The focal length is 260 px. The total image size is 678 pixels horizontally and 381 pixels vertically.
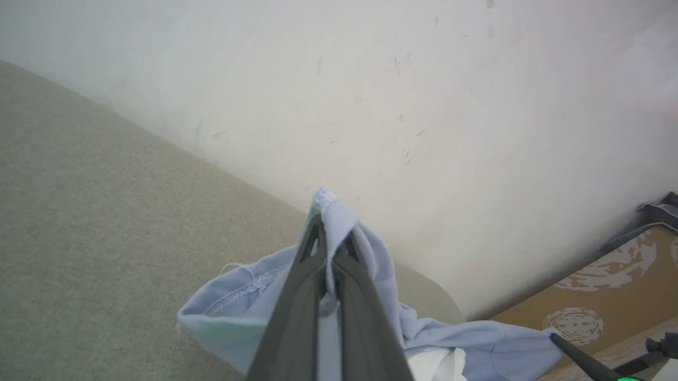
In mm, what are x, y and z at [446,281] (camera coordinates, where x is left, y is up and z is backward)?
(-404, -364, -963)

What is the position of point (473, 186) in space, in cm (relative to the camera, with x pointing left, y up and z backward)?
(-36.5, -0.8, -69.8)

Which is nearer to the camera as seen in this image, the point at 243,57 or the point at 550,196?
the point at 243,57

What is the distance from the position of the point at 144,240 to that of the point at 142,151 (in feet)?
0.459

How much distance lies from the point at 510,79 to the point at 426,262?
0.596 metres

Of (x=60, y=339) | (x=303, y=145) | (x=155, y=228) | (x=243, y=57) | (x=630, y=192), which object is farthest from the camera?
(x=630, y=192)

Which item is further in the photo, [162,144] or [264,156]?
[264,156]

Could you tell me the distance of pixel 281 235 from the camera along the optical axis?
38.4cm

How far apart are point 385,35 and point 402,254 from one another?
2.065 ft

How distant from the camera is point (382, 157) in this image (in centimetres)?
61.4

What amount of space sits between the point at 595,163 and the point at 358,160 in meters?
0.666

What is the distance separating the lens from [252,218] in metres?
0.369

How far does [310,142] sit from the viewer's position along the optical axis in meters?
0.574

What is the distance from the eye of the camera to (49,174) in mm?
229

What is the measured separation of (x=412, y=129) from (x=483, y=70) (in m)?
0.180

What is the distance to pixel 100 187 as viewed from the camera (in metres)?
0.254

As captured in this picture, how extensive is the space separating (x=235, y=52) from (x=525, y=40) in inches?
21.62

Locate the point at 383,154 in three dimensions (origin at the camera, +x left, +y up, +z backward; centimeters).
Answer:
(-10.6, 6.7, -61.0)

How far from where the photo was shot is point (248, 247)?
32.6cm

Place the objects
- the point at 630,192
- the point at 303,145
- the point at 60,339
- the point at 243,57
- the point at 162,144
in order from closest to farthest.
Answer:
the point at 60,339
the point at 162,144
the point at 243,57
the point at 303,145
the point at 630,192

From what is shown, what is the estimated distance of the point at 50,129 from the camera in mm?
263

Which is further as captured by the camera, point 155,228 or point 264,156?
point 264,156

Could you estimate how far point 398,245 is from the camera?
807mm
